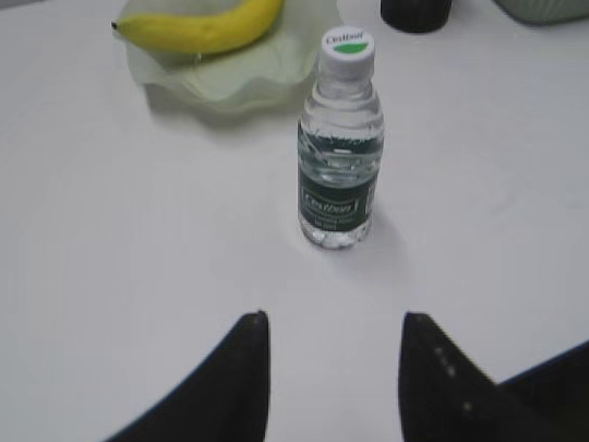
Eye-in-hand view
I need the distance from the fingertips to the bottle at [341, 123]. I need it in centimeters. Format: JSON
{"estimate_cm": 22.6}

